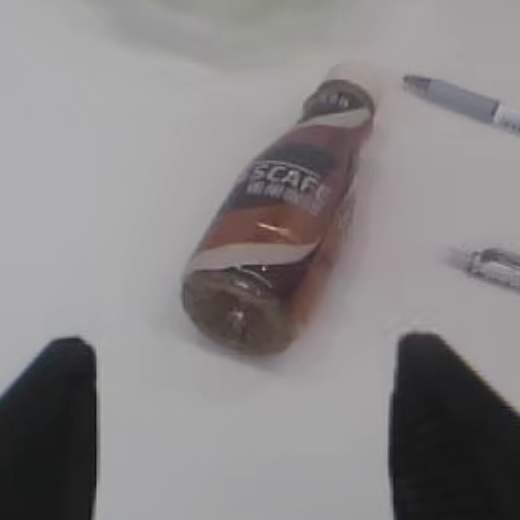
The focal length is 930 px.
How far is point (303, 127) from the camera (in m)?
0.455
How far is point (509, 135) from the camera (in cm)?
51.1
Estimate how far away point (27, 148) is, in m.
0.515
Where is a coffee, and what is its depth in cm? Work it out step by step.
Pixel: (280, 241)
Edge pixels: (237, 182), (341, 241)
Size in pixels = sqrt((341 - 237)^2 + (241 - 182)^2) = 120 px
Real size ≈ 5.4 cm
Distance from the camera = focal length * real size / size in pixels = 930 * 5.4 / 120 = 41.9 cm
